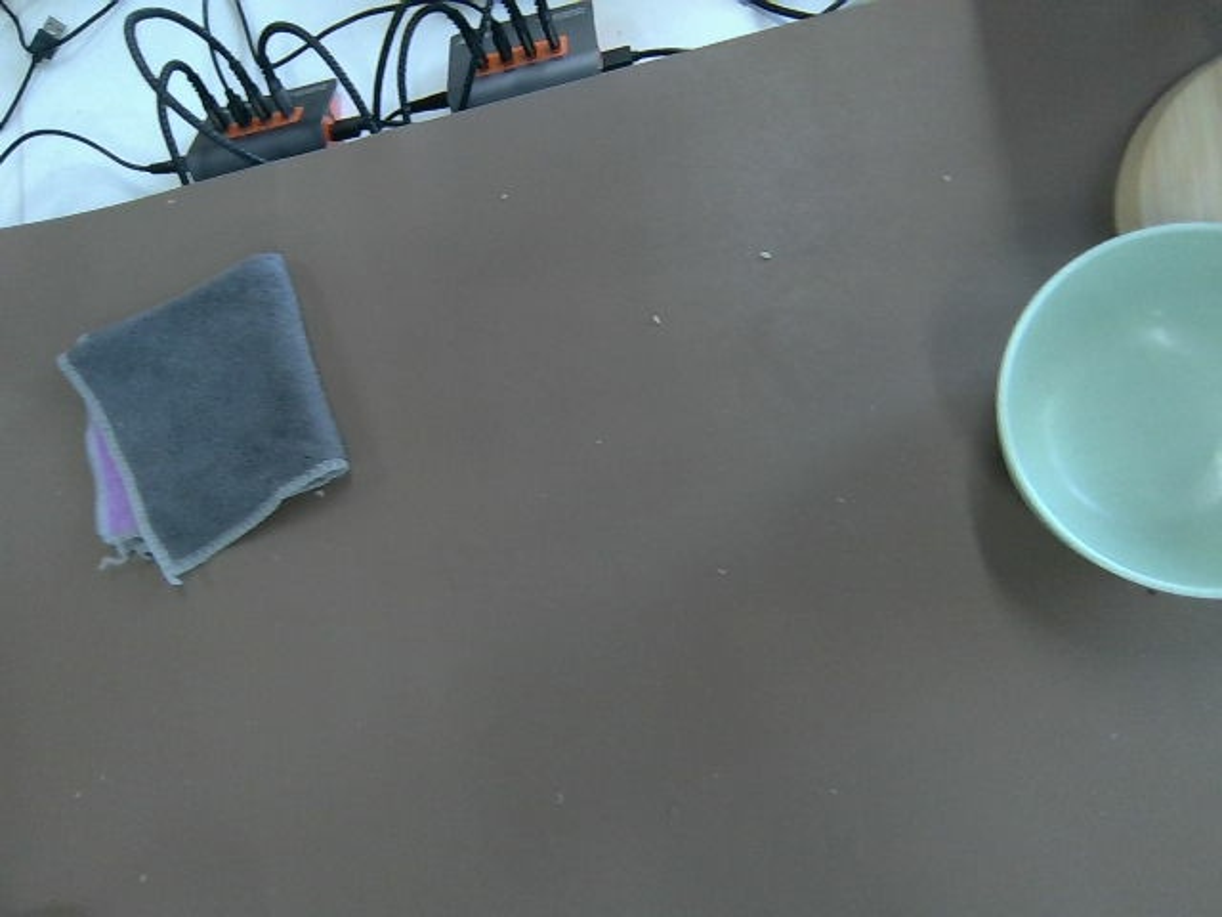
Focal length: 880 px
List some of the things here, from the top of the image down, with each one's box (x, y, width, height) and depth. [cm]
1. round wooden board: [1115, 57, 107, 176]; 36.2 cm
2. light green bowl: [997, 224, 225, 374]; 35.5 cm
3. gray cloth: [59, 254, 289, 331]; 43.1 cm

